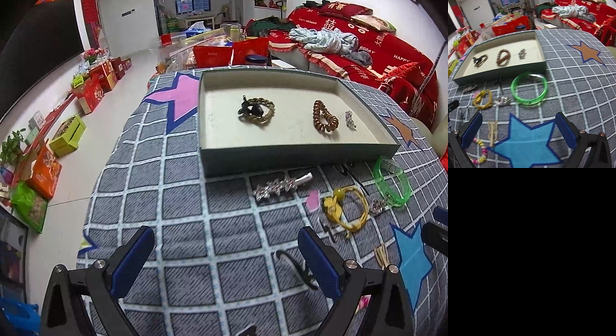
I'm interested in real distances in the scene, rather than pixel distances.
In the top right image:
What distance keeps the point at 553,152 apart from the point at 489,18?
506.1 cm

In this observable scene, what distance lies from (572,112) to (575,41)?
0.959ft

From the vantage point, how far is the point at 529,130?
0.136 meters

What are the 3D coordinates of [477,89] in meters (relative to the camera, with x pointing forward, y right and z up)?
(0.200, -0.147, -0.014)

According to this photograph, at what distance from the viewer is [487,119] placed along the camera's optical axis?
5.89 inches

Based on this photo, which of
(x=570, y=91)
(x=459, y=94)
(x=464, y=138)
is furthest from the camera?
(x=459, y=94)

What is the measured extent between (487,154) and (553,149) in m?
0.121

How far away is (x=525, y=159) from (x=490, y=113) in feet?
0.386

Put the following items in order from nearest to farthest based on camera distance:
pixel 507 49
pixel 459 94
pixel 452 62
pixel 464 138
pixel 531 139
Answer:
1. pixel 464 138
2. pixel 531 139
3. pixel 459 94
4. pixel 507 49
5. pixel 452 62

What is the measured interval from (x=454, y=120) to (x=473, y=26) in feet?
16.393

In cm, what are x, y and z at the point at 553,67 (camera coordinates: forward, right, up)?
(21.7, 5.6, 4.2)

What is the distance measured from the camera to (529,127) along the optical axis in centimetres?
13.9

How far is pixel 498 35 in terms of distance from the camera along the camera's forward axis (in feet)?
2.168

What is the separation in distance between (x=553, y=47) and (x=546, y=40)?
6.0 centimetres

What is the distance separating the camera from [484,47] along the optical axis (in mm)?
323

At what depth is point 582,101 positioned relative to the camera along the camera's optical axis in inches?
6.14

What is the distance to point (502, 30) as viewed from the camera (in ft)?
2.021

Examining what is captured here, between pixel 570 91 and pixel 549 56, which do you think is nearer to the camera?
pixel 570 91

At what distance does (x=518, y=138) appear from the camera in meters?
0.128

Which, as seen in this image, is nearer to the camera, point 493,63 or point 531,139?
point 531,139

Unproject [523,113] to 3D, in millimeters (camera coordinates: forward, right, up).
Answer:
(155, -15, -54)

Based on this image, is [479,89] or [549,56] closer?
[479,89]

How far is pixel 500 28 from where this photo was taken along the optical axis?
600 mm
